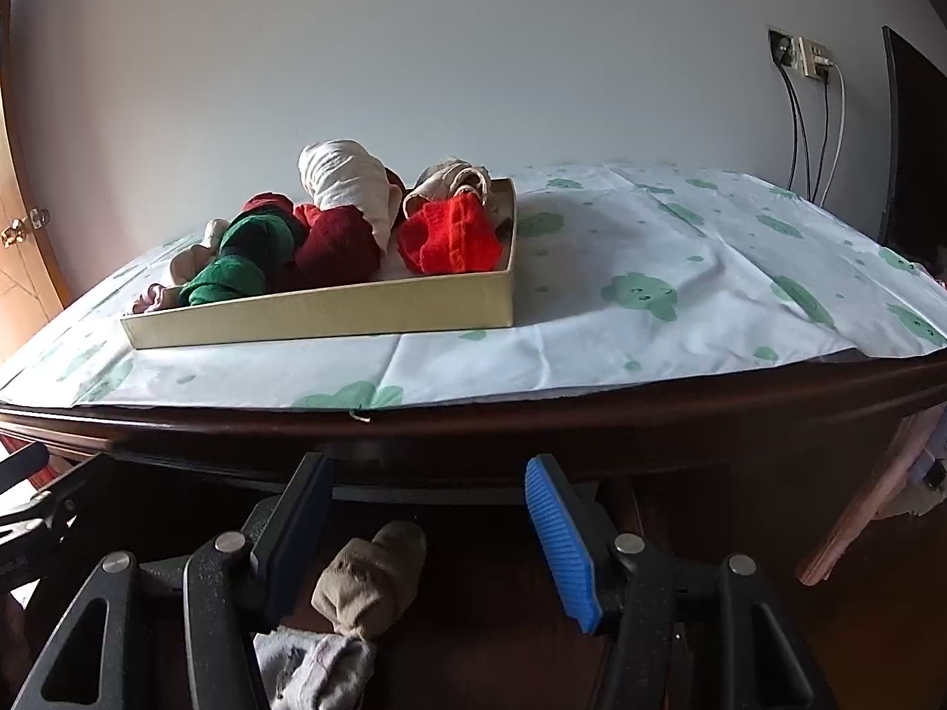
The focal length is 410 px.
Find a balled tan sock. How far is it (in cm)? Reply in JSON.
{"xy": [368, 586], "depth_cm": 21.9}
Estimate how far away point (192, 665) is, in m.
0.04
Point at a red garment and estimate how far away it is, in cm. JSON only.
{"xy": [449, 237], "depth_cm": 24.7}
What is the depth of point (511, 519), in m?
0.28
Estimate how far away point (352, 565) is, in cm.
23.4
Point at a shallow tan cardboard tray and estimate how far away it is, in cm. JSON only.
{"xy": [475, 300], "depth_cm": 20.2}
